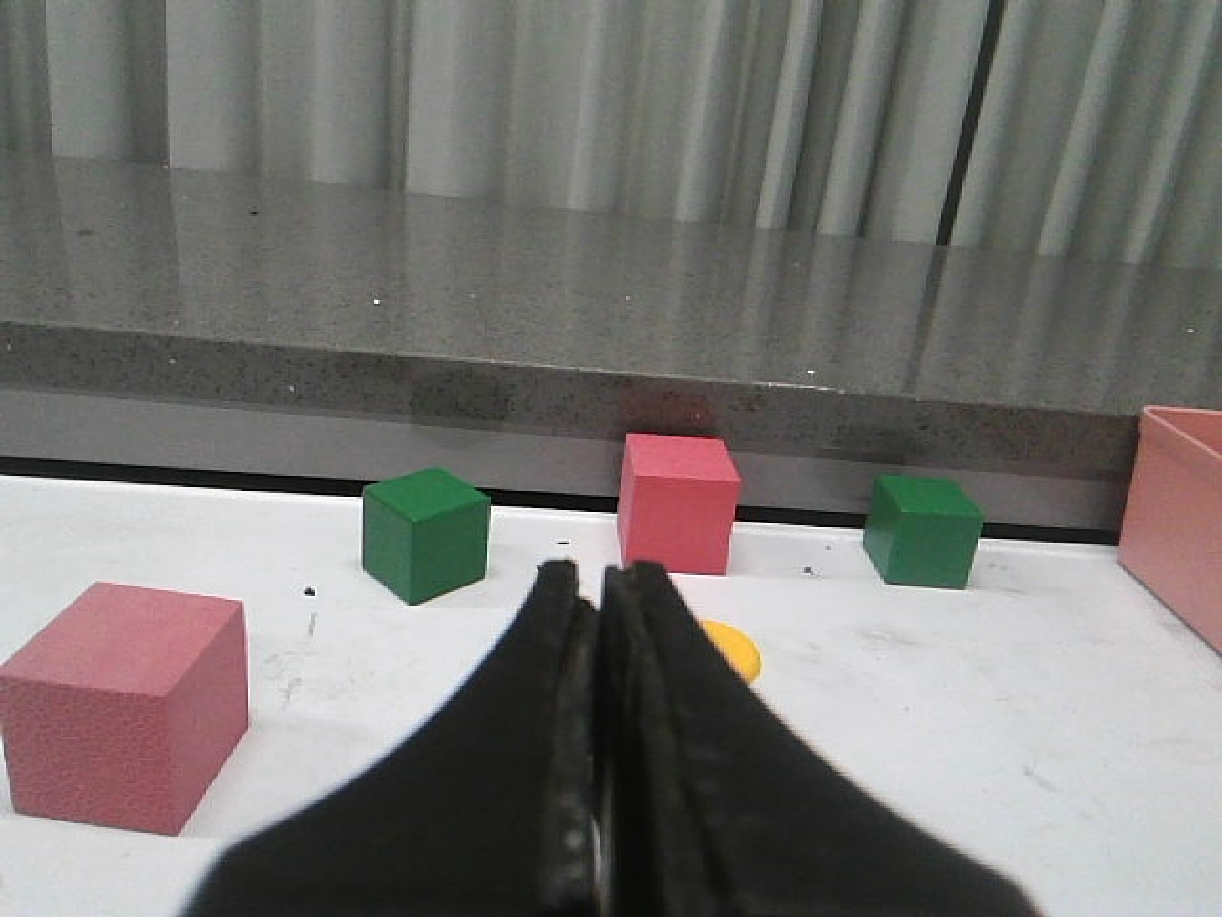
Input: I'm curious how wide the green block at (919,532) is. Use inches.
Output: About 2.6 inches
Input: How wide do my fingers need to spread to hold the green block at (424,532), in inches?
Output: About 2.5 inches
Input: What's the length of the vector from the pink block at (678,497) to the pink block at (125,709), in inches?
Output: About 11.3 inches
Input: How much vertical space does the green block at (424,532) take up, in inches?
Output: About 2.0 inches
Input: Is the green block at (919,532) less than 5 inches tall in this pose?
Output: Yes
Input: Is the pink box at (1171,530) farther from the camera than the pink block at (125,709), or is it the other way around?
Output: The pink box
